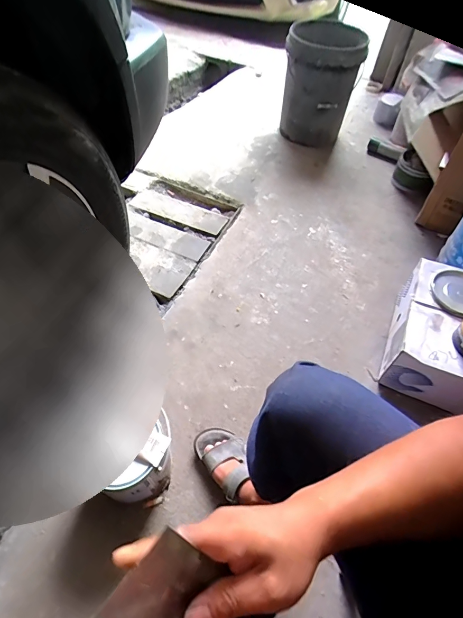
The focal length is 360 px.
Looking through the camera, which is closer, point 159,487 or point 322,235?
point 159,487

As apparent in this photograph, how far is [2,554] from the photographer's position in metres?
0.705

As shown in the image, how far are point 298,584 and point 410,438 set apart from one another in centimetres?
16.6

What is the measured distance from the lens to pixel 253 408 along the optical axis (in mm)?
889

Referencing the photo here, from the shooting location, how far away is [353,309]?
3.587 feet

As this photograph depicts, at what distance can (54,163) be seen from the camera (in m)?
0.593

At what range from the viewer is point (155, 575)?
0.759ft

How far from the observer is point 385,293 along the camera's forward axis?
1.159m

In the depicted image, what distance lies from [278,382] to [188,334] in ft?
1.908

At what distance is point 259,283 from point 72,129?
68.6 centimetres

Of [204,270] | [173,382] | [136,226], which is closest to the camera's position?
[173,382]

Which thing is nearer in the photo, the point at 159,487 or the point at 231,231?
the point at 159,487

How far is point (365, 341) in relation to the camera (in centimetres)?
102.2

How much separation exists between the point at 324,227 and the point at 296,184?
0.988 ft

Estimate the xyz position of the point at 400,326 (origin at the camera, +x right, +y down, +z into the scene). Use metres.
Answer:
(0.426, 0.043, 0.912)

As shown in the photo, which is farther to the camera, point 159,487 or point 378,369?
point 378,369

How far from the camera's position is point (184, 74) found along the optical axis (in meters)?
2.087

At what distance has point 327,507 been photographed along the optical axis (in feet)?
0.944

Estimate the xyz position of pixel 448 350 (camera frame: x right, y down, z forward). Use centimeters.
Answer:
(49.3, 9.3, 82.2)

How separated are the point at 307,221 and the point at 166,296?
58.7cm

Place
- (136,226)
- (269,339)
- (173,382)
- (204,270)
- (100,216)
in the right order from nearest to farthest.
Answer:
1. (100,216)
2. (173,382)
3. (269,339)
4. (204,270)
5. (136,226)

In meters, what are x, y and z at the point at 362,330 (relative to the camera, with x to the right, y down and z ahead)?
(0.376, 0.062, 1.043)

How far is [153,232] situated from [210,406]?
0.669m
